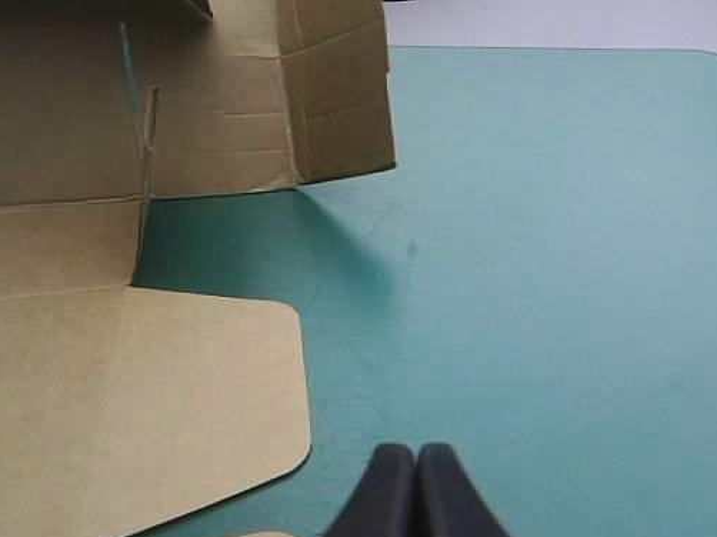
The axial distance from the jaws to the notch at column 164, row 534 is 141 mm.
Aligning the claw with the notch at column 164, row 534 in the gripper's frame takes 102 mm to the left and 120 mm down.
